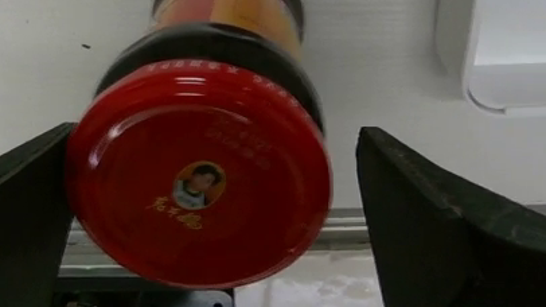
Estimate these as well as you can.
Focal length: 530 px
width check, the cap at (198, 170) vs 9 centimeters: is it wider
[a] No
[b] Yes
[a] No
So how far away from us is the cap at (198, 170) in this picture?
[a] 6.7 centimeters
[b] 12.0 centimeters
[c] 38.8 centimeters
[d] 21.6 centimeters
[b] 12.0 centimeters
